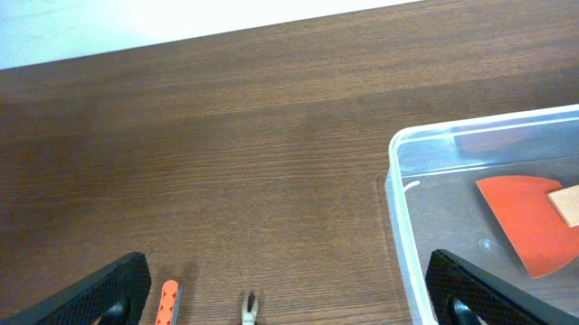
What's the depth of the scraper seen at column 524, row 221 in this frame, in inches? Tell me briefly.
Answer: About 11.4 inches.
How distant is the spot at column 114, row 202 from the scraper seen at column 524, row 221, in inches? Tell me briefly.
Answer: Best guess: 18.2 inches.
How far is the spot at column 529, row 229 located from the spot at column 406, row 227, in inches? Tell me briefly.
Answer: Roughly 6.5 inches in a straight line.
In the actual world, the spot at column 545, row 164 is how far from the spot at column 179, row 181, in inches? Tell me briefly.
Answer: Roughly 16.4 inches in a straight line.
Depth to the spot at column 353, row 126, please. Use inches. Answer in a sentence.
Answer: I'd say 14.2 inches.
